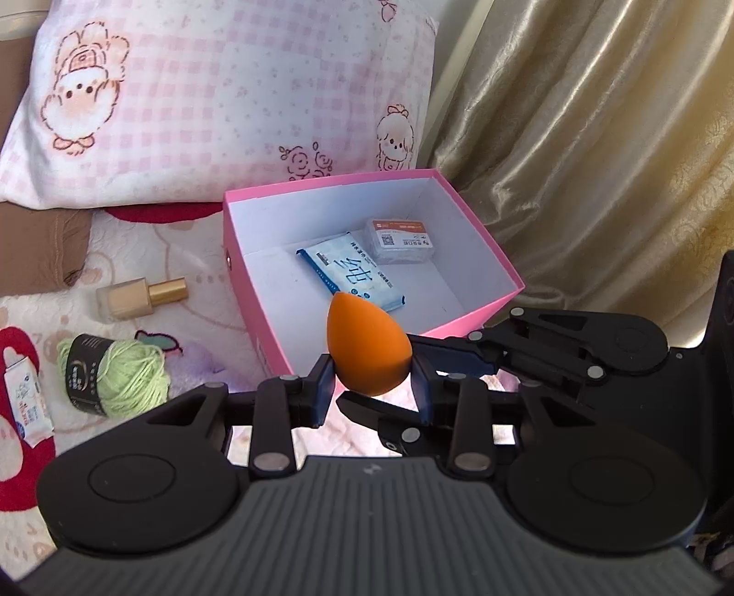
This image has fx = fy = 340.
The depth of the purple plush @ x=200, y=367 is 28.5 centimetres.
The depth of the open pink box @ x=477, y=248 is 41.9 centimetres.
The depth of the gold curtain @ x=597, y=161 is 51.7 centimetres.
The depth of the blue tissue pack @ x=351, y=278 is 40.4 centimetres.
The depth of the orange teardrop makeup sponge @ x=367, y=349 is 13.8 centimetres.
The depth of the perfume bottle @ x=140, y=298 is 30.4 centimetres.
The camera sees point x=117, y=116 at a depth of 25.3 centimetres.
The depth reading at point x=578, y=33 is 42.1 centimetres.
